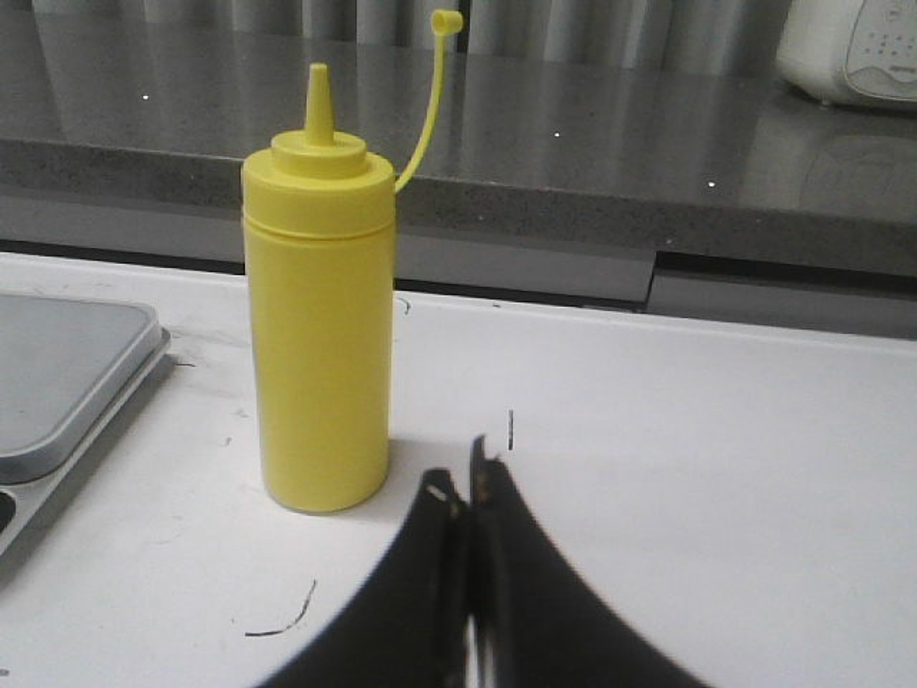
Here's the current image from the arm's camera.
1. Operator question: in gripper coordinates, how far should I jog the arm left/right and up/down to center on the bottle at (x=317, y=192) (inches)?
2.2 inches to the left, 1.0 inches up.
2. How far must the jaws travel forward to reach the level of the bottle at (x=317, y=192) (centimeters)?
16.4 centimeters.
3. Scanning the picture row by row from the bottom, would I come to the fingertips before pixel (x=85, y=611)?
No.
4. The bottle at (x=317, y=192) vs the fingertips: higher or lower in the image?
Higher.
